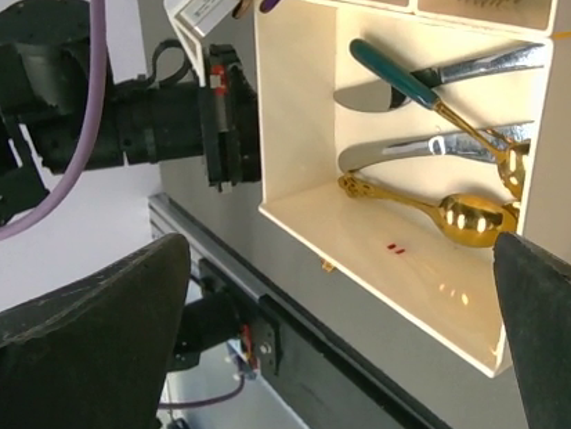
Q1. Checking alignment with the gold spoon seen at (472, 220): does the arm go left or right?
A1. right

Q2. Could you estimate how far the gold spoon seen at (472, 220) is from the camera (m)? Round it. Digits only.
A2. 0.33

